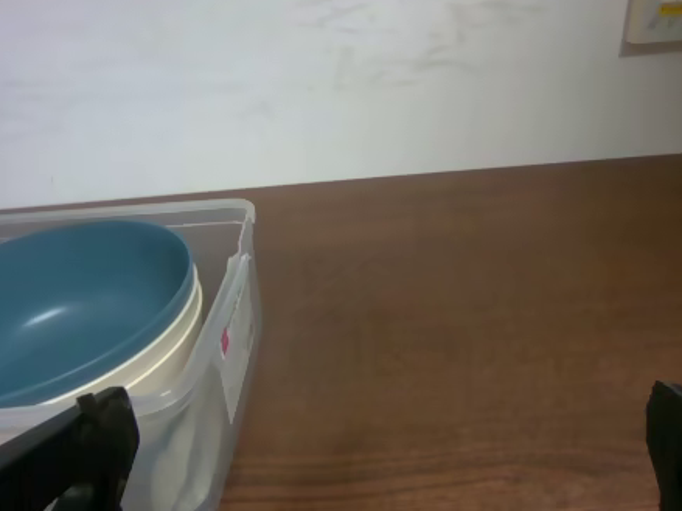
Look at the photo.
How far apart sideways are the gripper tips and the container at (221, 225), and in what direction?
1: right: 11.0 centimetres
2: left: 11.0 centimetres
-> 2
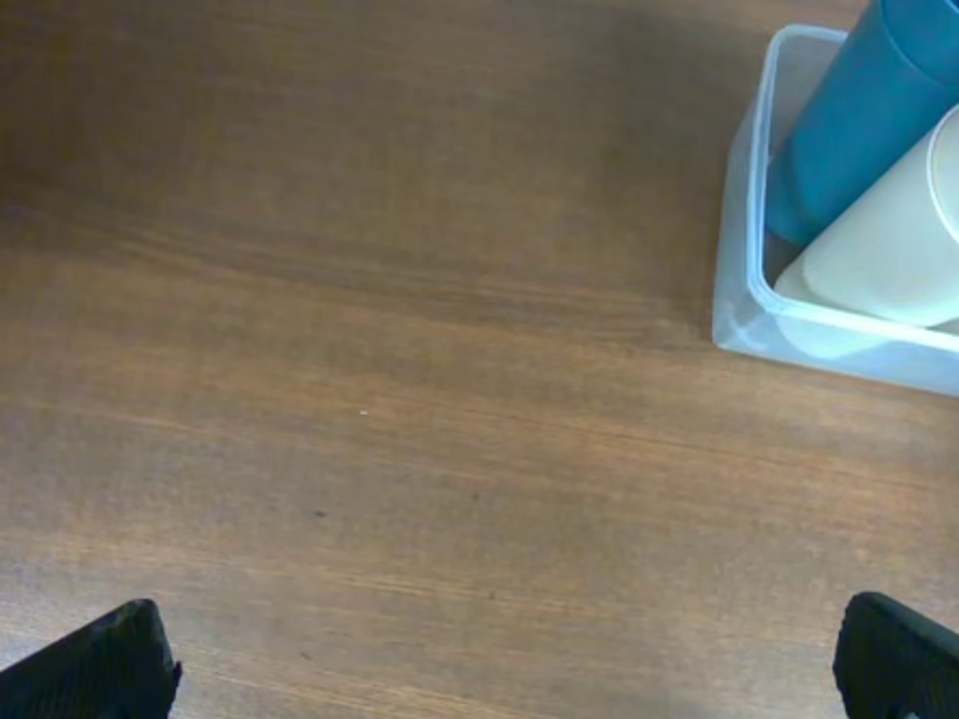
How far apart sideways are the gripper tips and the container at (779, 329), and in what direction?
1: right: 15.1 centimetres
2: left: 15.1 centimetres
-> 1
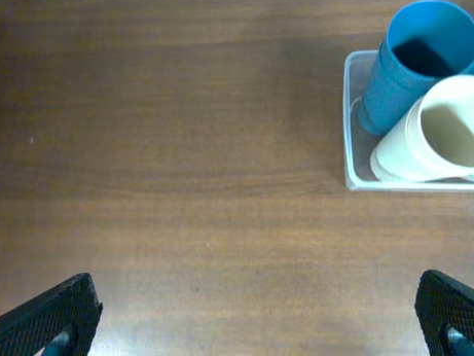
How far apart sideways are the gripper tips and the blue cup at (432, 42), and in what direction?
1: right: 20.0 centimetres
2: left: 20.0 centimetres
-> 1
